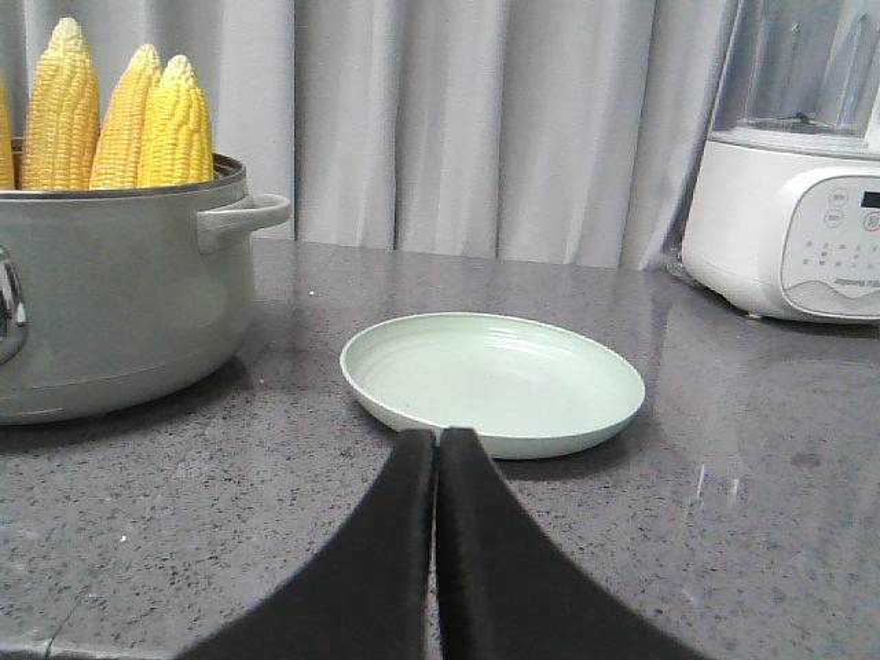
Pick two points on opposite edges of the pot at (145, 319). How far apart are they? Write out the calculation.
True span ~ 12.0 cm
Endpoints: (123, 188), (159, 394)
Span in pixels = sqrt((159 - 123)**2 + (394 - 188)**2) = 209 px
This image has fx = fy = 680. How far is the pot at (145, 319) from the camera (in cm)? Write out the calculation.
Depth = focal length * true span / span in pixels = 680 * 12.0 / 209 = 39.0 cm
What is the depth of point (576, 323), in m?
0.645
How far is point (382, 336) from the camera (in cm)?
50.5
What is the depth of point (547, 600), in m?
0.069
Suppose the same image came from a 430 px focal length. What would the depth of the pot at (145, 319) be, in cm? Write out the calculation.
Depth = focal length * true span / span in pixels = 430 * 12.0 / 209 = 24.7 cm
